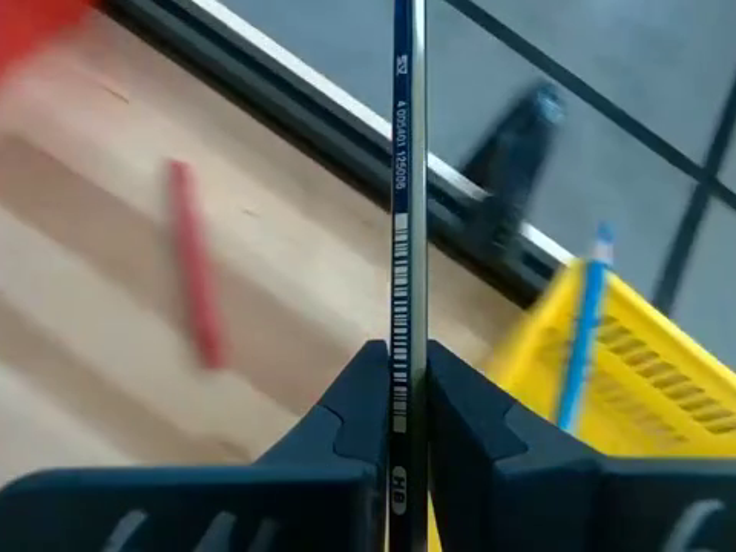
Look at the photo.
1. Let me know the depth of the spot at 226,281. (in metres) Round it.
0.20 m
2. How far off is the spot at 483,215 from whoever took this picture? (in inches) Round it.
8 in
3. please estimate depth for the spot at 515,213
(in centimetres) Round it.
21 cm
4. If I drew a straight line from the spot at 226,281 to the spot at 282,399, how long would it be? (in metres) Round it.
0.05 m
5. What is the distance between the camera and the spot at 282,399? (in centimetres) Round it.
19 cm
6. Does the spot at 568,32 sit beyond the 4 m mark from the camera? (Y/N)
N
